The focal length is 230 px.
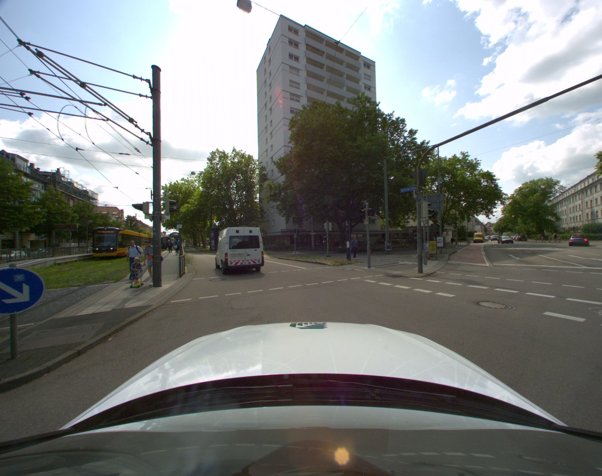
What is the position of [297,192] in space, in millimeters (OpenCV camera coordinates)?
(-1059, -5736, 29592)

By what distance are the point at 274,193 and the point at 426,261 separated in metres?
19.1

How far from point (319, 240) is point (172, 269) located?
40733 mm

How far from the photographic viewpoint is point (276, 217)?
48.2 meters

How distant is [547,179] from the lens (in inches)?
2394

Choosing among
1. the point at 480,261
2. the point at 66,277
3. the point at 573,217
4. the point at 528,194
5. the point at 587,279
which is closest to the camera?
the point at 587,279

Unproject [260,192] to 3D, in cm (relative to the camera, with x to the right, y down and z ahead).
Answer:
(-1158, -1115, 5778)

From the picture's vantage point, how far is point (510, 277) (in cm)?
865

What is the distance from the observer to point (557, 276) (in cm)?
841

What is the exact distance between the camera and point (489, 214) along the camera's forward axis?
125 ft

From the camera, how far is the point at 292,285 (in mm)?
8135

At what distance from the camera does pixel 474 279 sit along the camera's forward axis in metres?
8.57

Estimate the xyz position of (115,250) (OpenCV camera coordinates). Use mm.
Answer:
(-20087, 1453, 23821)

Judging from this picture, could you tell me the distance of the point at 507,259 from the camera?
15267mm

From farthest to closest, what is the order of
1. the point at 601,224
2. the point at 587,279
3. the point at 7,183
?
the point at 601,224 > the point at 7,183 > the point at 587,279

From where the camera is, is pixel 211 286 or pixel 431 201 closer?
pixel 211 286

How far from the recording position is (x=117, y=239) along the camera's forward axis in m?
24.3

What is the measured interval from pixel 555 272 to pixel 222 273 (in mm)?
15045

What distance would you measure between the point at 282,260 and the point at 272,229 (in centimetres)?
3201

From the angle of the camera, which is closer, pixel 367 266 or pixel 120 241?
pixel 367 266

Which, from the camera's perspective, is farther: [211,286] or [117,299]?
[211,286]

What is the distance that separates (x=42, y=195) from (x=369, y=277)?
61150 millimetres

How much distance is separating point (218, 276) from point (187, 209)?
42.3 meters
